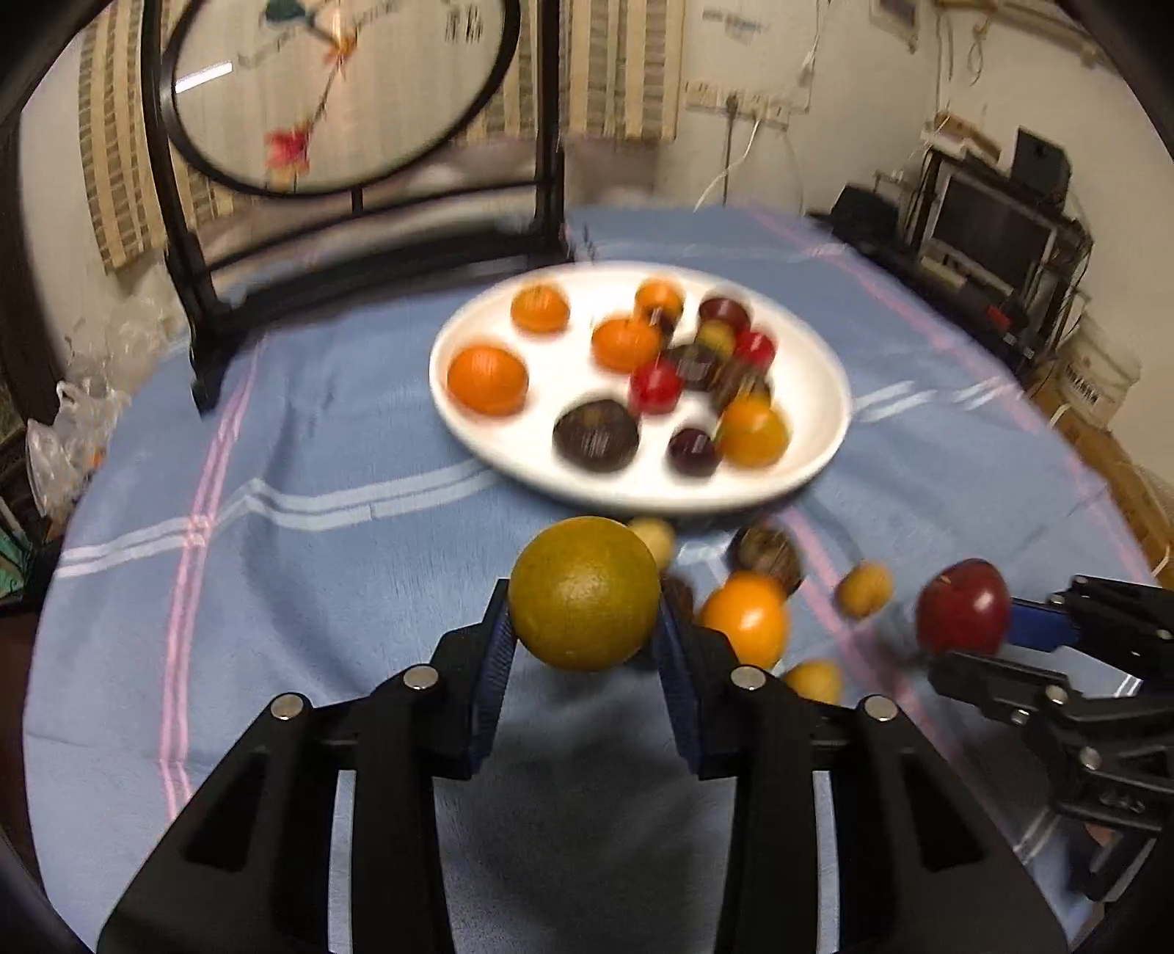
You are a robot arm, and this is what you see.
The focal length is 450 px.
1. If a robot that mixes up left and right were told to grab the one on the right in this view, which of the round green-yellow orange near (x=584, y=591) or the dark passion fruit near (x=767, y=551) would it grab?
the round green-yellow orange
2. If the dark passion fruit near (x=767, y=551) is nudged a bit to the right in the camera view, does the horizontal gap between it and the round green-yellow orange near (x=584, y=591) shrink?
no
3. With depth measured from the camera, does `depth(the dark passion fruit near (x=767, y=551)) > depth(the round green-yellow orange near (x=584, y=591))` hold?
yes
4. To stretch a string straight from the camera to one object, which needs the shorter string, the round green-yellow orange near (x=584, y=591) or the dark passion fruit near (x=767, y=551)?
the round green-yellow orange
